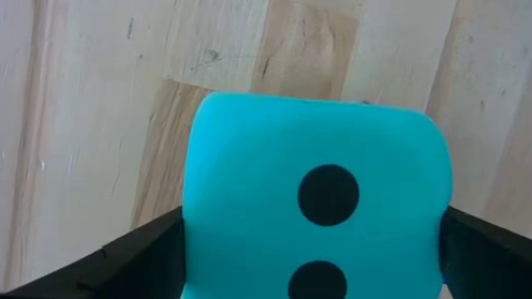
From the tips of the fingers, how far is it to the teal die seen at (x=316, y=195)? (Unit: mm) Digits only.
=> 18
